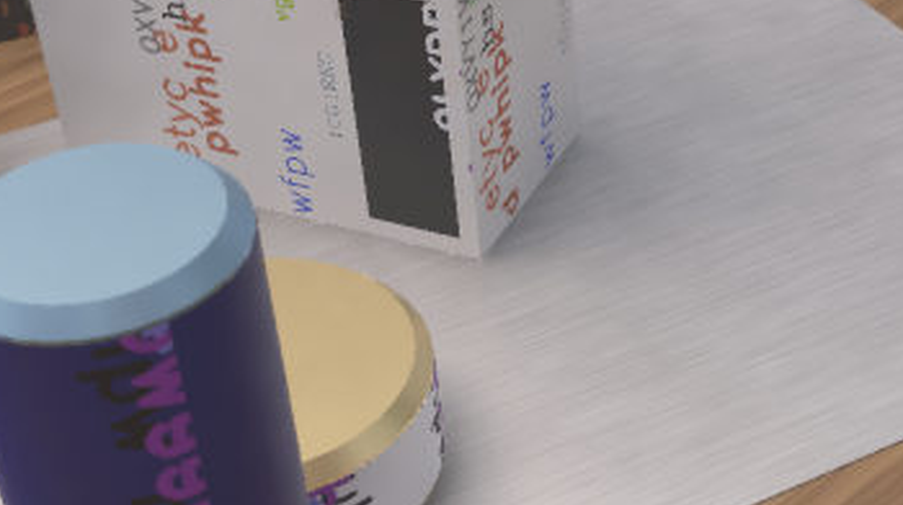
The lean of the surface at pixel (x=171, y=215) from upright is 90°.
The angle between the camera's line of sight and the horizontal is 37°.
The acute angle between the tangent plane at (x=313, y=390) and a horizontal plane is 0°.
